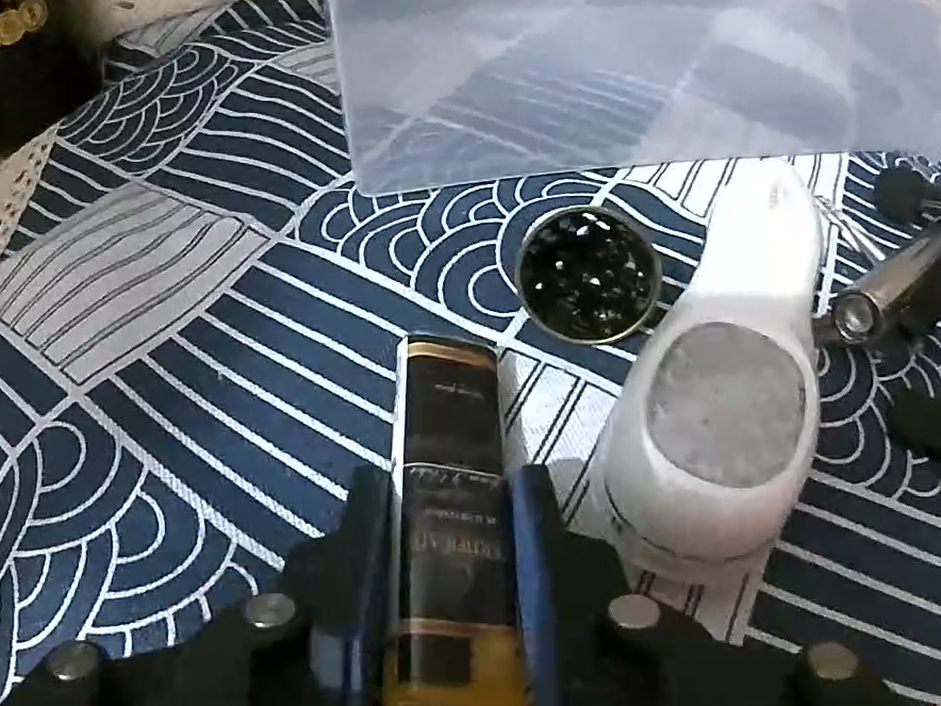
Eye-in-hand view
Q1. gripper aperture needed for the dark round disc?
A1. 33 mm

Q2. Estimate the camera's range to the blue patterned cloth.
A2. 143 mm

